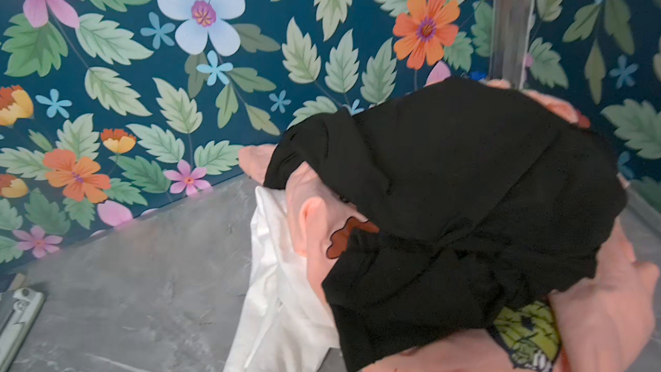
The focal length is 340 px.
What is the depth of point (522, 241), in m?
0.227
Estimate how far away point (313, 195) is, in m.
0.275
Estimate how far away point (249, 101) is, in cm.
45.0
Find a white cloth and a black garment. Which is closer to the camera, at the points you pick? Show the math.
White cloth: at (285, 333), depth ≈ 28.9 cm
Black garment: at (487, 187), depth ≈ 25.1 cm
Compare the depths: 25.1 < 28.9
Closer: black garment
